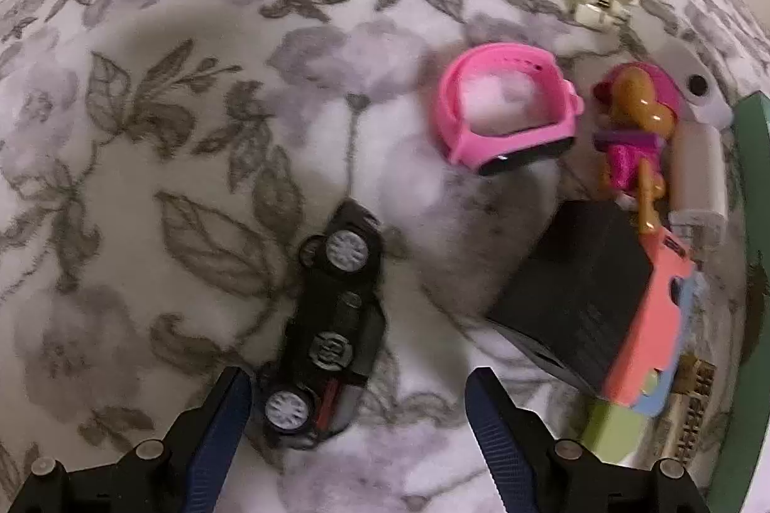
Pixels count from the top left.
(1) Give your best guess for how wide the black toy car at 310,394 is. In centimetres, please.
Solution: 2.5 cm
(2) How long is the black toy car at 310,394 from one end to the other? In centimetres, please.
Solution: 7.2 cm
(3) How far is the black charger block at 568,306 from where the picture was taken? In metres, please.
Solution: 0.095 m
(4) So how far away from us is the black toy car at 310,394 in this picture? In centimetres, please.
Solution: 9.8 cm
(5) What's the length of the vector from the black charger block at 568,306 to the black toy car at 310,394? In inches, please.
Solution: 2.9 in
